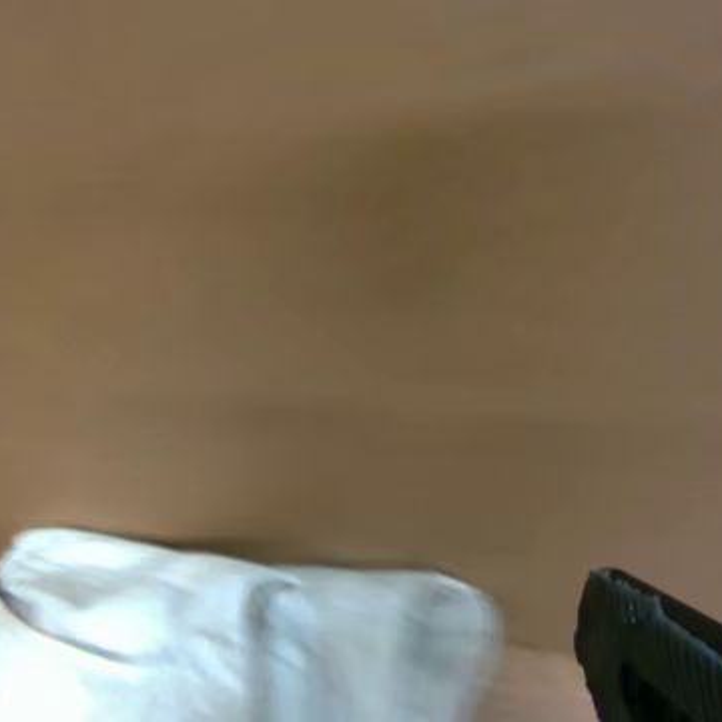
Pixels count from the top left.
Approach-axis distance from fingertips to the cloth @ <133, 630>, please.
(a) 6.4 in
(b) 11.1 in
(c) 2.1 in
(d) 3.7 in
a

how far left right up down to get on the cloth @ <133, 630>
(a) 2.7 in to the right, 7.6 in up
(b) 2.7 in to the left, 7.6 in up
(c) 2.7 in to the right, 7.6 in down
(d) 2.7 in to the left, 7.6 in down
d

